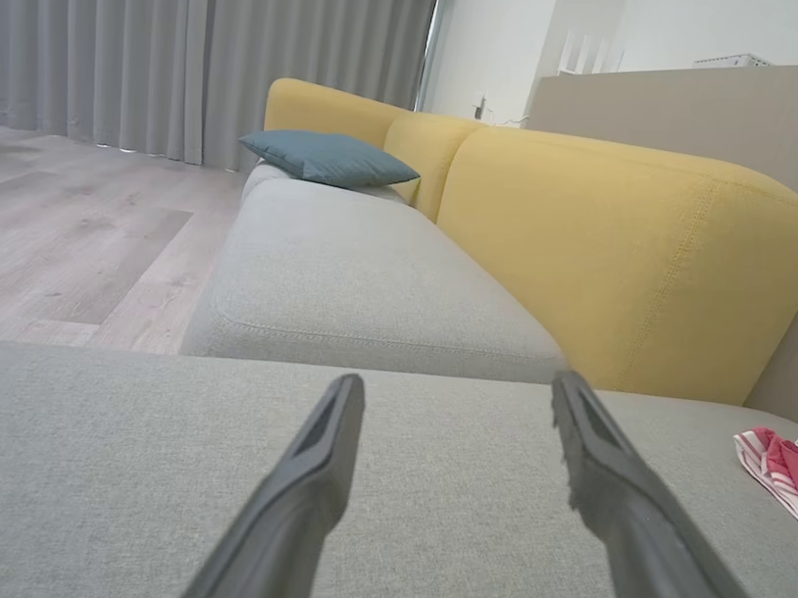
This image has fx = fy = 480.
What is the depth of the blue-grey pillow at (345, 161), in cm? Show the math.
True size ≈ 66.0 cm
Edges: (240, 140), (419, 176)
Size in pixels = √((419 − 240)² + (176 − 140)²) = 183 px
Depth = focal length × true size ÷ size in pixels = 480 × 66.0 ÷ 183 = 173.1 cm
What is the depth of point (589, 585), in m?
0.285
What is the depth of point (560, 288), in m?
0.901
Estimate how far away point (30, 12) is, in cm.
267.7
